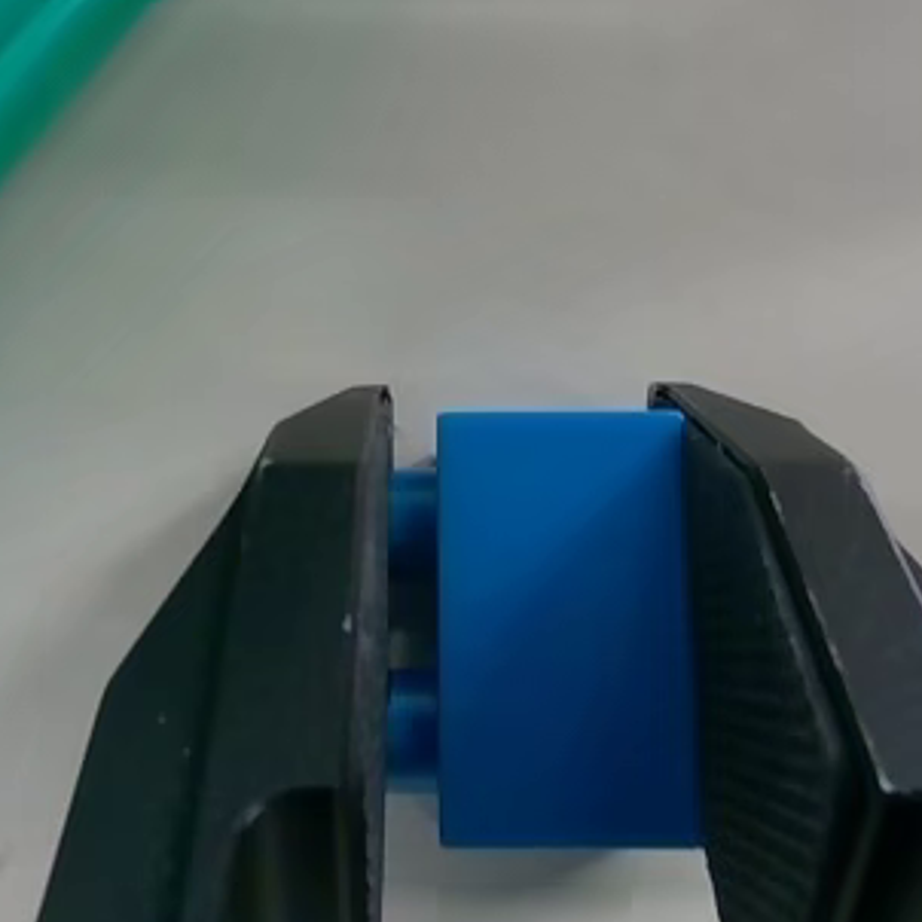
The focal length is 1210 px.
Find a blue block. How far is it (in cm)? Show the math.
Pixel: (563, 514)
Edge pixels: (567, 413), (567, 847)
Size in pixels = 847 - 413 = 434 px
Real size ≈ 3.0 cm
Depth = focal length · real size / size in pixels = 1210 · 3.0 / 434 = 8.4 cm
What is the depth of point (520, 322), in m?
0.12
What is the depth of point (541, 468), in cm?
8.7
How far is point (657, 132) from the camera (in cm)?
12.3
